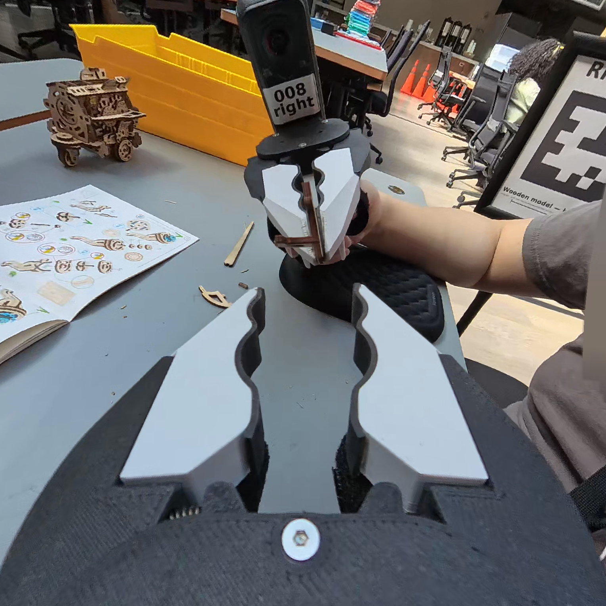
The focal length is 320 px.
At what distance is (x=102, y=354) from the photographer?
223 mm

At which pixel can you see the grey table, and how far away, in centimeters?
(33, 410), 18.6 centimeters

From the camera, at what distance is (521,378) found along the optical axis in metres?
1.442

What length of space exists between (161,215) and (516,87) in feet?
11.950

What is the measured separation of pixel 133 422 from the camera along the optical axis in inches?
2.89

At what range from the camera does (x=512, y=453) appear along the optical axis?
64mm

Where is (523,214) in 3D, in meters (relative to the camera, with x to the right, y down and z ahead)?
(0.470, -0.185, 0.678)

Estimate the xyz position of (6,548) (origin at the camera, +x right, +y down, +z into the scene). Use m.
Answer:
(-0.134, 0.111, 0.142)

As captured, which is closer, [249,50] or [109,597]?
[109,597]

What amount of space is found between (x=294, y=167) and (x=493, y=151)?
354.1 centimetres

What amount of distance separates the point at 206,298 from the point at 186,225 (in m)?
0.119

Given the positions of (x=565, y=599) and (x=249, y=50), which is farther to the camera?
(x=249, y=50)

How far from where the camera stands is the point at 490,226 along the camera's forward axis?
398mm

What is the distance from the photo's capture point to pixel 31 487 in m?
0.160

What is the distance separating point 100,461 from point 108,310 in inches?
8.53

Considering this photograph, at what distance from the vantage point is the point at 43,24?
3.568 metres

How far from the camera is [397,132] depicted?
471.8 cm

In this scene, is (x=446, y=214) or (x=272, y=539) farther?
(x=446, y=214)
